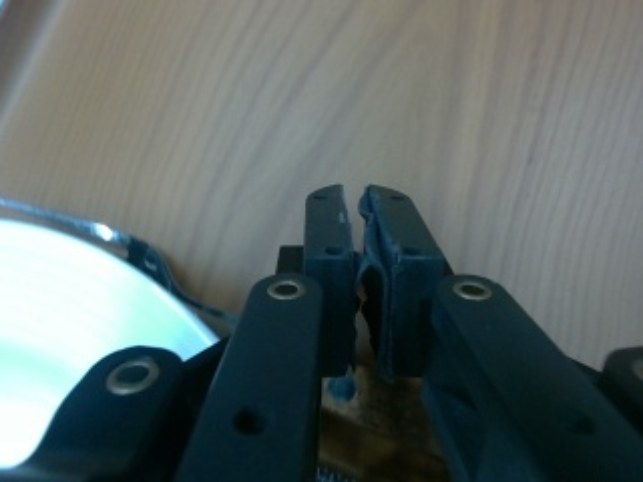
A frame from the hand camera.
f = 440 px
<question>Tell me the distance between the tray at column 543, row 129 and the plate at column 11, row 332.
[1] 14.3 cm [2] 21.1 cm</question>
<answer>1</answer>
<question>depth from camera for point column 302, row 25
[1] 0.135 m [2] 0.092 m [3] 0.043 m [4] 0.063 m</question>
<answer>1</answer>
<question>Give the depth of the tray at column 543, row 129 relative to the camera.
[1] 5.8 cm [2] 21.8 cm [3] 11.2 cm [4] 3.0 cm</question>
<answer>3</answer>
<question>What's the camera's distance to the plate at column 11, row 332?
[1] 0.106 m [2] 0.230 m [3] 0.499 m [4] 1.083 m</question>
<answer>1</answer>
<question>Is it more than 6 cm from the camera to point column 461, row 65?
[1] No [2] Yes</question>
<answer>2</answer>
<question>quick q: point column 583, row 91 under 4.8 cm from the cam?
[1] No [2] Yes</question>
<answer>1</answer>
